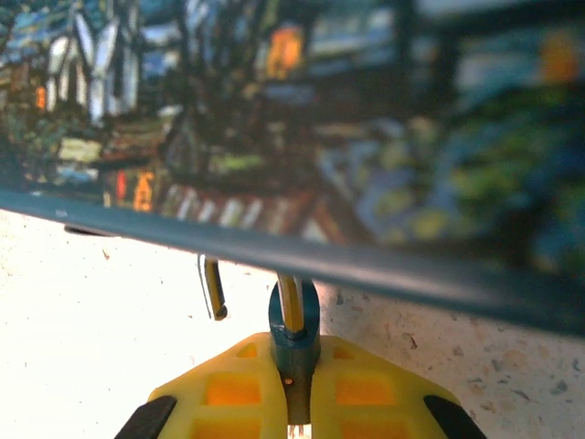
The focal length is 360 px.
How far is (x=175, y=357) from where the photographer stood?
14.1 centimetres

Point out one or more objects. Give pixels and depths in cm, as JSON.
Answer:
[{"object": "tiny dark padlock", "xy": [292, 320], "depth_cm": 7.3}, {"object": "thin grey metal key", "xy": [294, 403], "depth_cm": 7.7}]

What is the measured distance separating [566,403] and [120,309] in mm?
163

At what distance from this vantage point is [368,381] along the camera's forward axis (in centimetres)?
7.2

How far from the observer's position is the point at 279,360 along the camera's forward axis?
0.075 meters

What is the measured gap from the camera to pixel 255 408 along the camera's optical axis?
0.061 m

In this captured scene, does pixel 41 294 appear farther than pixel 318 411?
Yes

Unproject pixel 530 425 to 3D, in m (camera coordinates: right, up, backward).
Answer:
(0.051, -0.044, -0.077)

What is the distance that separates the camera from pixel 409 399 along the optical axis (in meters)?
0.062

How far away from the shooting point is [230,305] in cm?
12.5

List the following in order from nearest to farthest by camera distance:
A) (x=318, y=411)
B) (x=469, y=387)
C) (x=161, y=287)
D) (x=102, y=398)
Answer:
(x=318, y=411), (x=469, y=387), (x=161, y=287), (x=102, y=398)

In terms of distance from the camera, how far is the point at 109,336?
0.550ft

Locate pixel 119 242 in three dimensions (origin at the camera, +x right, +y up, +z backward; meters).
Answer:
(-0.081, -0.009, -0.165)

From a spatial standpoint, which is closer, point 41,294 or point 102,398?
point 102,398

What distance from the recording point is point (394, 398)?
64mm

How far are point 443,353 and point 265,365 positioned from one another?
4.4cm

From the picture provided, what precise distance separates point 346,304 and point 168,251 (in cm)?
8.0

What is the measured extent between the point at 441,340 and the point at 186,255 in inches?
3.72
